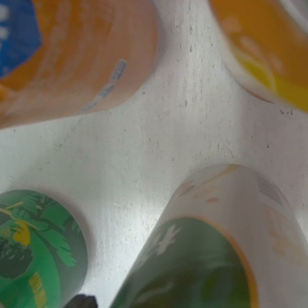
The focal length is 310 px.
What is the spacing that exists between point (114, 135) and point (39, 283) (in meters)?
0.067

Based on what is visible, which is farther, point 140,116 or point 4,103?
point 140,116

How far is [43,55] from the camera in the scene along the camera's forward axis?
0.062 meters

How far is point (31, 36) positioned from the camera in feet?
0.189

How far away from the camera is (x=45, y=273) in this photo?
13.7 cm

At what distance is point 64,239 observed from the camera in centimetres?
15.2

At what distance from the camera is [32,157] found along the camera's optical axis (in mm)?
171

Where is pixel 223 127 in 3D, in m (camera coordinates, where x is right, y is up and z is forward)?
(0.036, 0.012, 0.148)

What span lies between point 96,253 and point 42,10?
139mm

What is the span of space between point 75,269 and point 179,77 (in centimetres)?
9.9

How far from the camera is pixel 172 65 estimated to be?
147 millimetres

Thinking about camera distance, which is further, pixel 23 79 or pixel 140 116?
pixel 140 116

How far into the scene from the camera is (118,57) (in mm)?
99

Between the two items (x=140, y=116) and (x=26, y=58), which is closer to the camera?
(x=26, y=58)

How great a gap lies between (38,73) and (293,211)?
13.4 cm

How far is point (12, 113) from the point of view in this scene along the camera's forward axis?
69 millimetres

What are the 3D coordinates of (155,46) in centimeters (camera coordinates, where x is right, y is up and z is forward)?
(0.2, 4.7, 14.1)

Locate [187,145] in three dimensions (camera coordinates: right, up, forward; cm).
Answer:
(1.8, 0.4, 15.3)

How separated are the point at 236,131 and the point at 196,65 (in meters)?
0.036

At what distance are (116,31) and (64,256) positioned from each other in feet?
0.331

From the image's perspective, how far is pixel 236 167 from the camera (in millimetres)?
146
